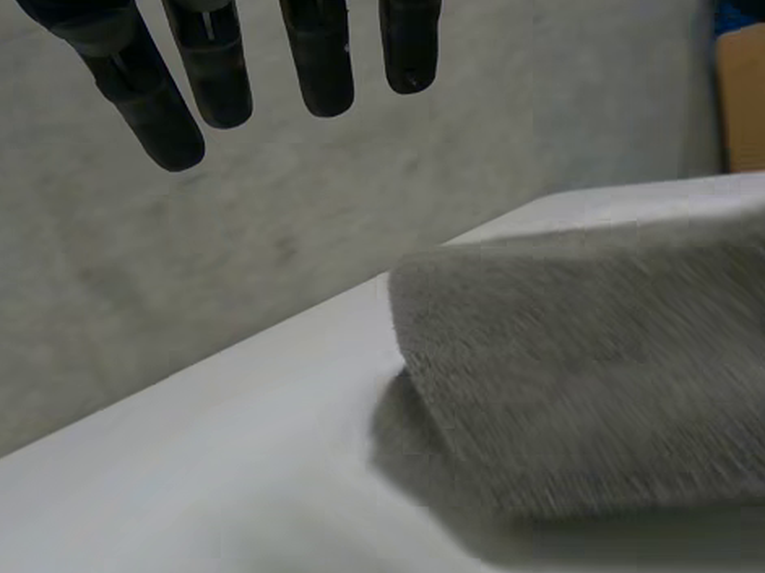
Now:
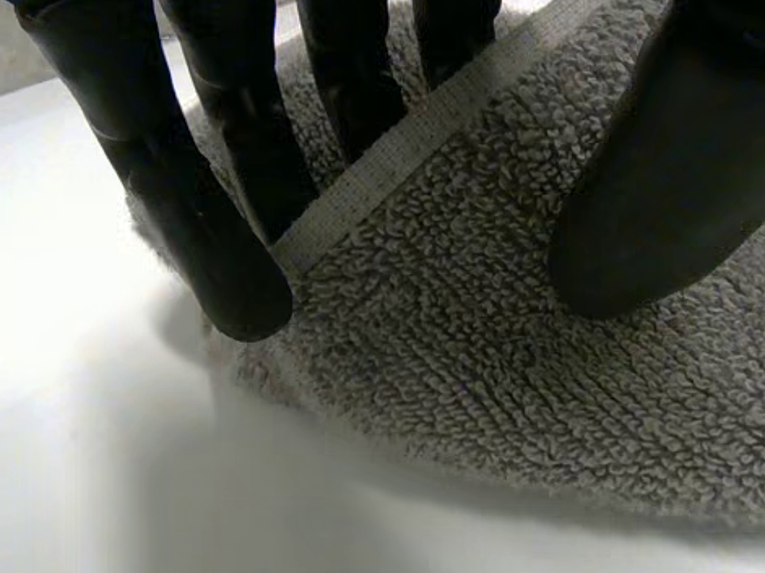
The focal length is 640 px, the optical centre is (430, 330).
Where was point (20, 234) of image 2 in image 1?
out of view
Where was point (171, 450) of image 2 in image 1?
out of view
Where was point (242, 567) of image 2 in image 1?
out of view
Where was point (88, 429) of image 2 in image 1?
out of view
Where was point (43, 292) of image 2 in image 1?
out of view
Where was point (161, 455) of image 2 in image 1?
out of view
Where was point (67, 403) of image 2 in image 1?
out of view
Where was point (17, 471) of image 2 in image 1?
out of view
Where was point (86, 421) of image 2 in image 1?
out of view
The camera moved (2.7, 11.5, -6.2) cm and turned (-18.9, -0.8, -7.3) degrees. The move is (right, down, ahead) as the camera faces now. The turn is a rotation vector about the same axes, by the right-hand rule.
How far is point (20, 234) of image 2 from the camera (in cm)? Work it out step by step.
Match in image 1: out of view, so can't triangulate
Depth ≈ 39.3 cm
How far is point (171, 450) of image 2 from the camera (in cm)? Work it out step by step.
Match in image 1: out of view, so can't triangulate
Depth ≈ 27.0 cm
